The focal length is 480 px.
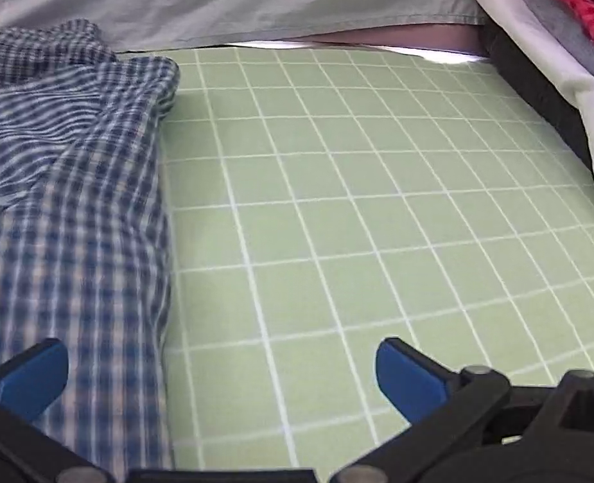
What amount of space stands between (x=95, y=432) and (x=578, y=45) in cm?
44.8

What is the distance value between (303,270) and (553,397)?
0.184m

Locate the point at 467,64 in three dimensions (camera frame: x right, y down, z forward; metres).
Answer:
(0.201, -0.197, 0.498)

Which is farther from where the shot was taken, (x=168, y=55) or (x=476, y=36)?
(x=476, y=36)

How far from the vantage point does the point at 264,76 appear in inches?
15.65

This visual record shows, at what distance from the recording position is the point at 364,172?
323 mm

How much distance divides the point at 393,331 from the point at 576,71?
0.948 feet

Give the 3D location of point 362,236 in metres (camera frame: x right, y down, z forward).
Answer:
(0.039, -0.003, 0.280)

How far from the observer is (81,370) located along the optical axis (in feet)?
0.534

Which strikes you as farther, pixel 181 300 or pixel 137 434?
pixel 181 300

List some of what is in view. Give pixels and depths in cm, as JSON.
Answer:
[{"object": "blue-and-white checked shirt", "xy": [11, 189], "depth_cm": 19.5}, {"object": "green grid mat", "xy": [345, 189], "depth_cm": 30.8}]

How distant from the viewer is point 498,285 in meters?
0.271

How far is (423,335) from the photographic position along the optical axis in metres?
0.239

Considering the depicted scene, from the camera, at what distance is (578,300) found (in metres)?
0.274

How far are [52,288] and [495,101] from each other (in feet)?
1.437

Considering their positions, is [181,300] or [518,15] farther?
[518,15]

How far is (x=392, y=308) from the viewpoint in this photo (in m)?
0.248

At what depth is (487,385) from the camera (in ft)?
0.283
